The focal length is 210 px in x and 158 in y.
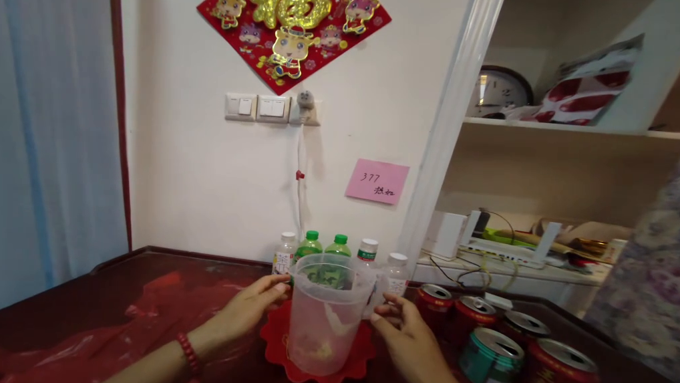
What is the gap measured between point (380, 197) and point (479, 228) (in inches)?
24.85

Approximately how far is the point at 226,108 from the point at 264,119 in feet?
0.36

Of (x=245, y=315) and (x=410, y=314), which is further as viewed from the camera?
(x=410, y=314)

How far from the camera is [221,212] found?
589 mm

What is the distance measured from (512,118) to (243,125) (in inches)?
26.55

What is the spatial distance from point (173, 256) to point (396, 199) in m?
0.71

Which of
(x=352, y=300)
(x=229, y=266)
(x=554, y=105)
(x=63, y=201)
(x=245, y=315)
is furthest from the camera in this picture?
(x=554, y=105)

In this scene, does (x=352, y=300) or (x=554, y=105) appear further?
(x=554, y=105)

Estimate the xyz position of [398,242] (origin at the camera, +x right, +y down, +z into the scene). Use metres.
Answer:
(0.160, 0.191, 0.624)

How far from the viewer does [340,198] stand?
1.959ft

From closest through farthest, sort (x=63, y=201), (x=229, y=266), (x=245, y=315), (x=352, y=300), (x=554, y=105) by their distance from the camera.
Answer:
(x=245, y=315)
(x=352, y=300)
(x=63, y=201)
(x=229, y=266)
(x=554, y=105)

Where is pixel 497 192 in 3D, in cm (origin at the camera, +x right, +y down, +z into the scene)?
(90.9, 1.8, 142.3)

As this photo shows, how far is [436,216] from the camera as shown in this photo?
2.330 feet

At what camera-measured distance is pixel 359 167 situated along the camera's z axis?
0.59 meters

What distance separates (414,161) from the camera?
604 mm

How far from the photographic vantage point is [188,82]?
519mm

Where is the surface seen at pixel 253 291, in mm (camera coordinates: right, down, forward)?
(-123, 187, 272)

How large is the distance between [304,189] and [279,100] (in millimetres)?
308

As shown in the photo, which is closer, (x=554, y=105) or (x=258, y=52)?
(x=258, y=52)

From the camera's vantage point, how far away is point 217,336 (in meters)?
0.20

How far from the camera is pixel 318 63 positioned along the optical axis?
0.53m

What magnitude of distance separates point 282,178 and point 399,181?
0.32m

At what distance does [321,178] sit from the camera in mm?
584
